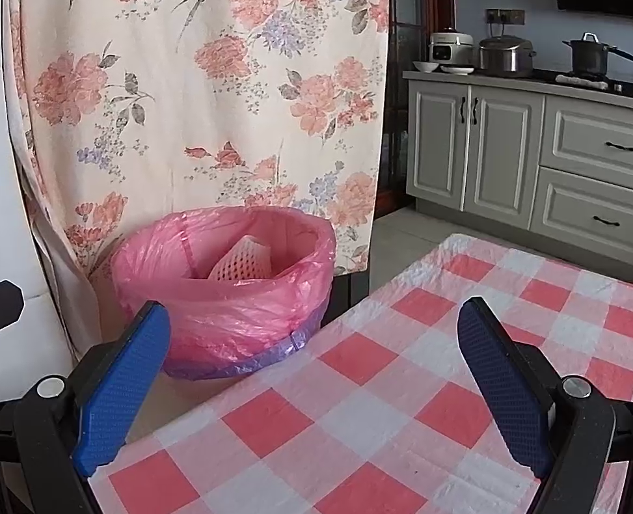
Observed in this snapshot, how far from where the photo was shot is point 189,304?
0.333m

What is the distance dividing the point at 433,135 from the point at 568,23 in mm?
1008

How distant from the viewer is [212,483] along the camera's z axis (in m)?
0.259

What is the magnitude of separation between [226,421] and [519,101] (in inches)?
68.61

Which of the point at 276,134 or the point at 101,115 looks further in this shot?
the point at 276,134

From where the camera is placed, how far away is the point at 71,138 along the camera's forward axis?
0.416 metres

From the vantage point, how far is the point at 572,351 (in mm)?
345

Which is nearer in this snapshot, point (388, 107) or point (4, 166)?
point (4, 166)

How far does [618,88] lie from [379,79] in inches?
50.08

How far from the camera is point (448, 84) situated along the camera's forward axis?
1.753 m

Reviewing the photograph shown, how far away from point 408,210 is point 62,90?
80.98 inches

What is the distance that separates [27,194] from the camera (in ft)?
1.368

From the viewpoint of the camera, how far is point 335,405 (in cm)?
32.7

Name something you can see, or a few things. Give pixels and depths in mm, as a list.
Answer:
- red-and-white checked tablecloth (442, 452): 273 mm

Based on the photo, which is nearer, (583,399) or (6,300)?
(583,399)

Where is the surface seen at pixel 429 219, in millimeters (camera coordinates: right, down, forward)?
(624, -197, 2151)

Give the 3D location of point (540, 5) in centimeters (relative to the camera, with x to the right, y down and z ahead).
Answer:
(123.8, -131.4, 161.3)

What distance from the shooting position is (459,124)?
178.9 centimetres
